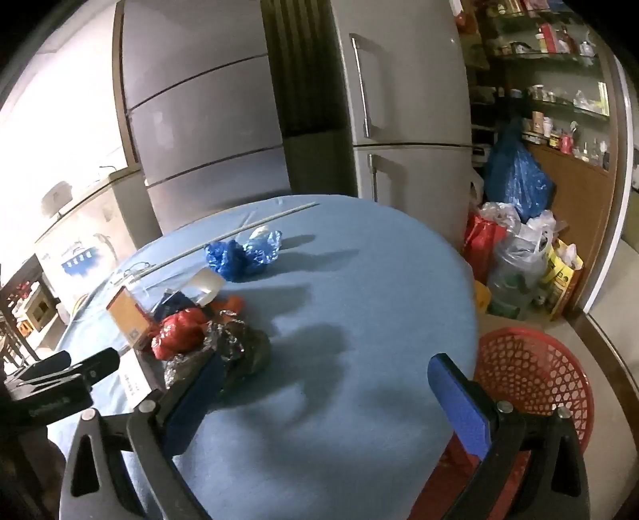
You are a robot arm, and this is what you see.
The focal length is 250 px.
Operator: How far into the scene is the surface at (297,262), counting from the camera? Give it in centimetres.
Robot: 43.5 cm
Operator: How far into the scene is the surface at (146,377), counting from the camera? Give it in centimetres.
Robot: 22.7 cm
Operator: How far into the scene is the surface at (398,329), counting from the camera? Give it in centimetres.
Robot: 27.4 cm
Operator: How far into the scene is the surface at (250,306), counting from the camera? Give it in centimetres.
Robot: 34.1 cm
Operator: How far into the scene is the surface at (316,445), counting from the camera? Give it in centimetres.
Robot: 17.1 cm
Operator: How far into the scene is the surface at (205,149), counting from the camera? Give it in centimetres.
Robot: 68.6 cm
